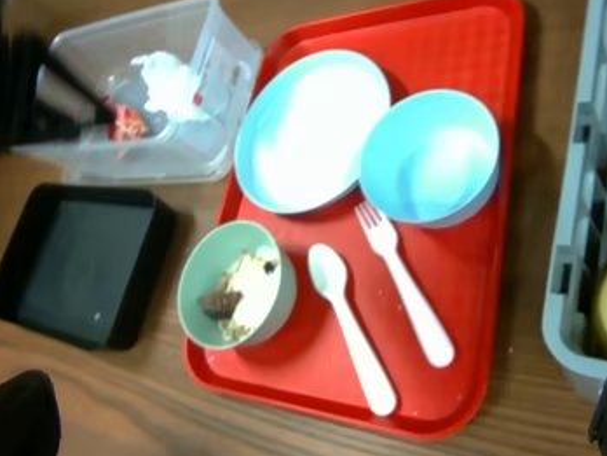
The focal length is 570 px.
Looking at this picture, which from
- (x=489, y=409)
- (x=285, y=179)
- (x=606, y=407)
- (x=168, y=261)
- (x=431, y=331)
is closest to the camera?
(x=606, y=407)

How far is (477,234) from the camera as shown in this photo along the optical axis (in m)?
0.455

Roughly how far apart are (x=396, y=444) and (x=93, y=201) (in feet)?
1.674

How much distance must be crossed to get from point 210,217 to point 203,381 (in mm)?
181

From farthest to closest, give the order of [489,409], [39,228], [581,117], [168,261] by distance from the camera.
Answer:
[39,228] → [168,261] → [489,409] → [581,117]

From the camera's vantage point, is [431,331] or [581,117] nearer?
[581,117]

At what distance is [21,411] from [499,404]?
1.253 ft

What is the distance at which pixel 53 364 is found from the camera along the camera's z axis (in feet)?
2.278

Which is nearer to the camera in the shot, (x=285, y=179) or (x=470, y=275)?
(x=470, y=275)

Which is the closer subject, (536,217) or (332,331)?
(536,217)

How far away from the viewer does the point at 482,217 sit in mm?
457

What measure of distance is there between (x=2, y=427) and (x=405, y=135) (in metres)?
0.451

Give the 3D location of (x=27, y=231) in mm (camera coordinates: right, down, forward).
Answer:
(-371, 4, 777)

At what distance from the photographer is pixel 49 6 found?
3.368 ft

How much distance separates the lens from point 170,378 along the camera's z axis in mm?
586

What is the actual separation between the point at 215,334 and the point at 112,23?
0.424m

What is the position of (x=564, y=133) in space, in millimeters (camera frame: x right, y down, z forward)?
(213, -77, 446)

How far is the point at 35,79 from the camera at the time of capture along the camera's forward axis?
1.128 ft

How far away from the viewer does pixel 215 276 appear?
57.0 centimetres

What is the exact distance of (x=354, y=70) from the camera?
1.897 feet

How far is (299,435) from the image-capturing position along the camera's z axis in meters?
0.485

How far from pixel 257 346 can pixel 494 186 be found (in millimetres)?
260

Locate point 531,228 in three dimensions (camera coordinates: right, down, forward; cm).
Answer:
(17.9, 0.0, 43.6)
